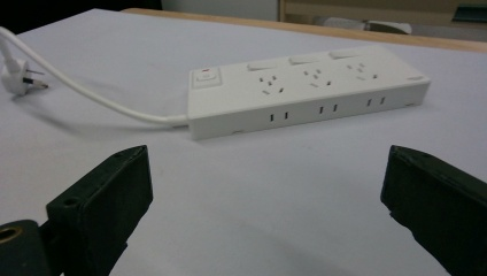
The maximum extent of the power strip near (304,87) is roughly 0.21 m.
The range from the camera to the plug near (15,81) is 0.28 m.
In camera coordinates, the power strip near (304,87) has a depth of 0.22 m.
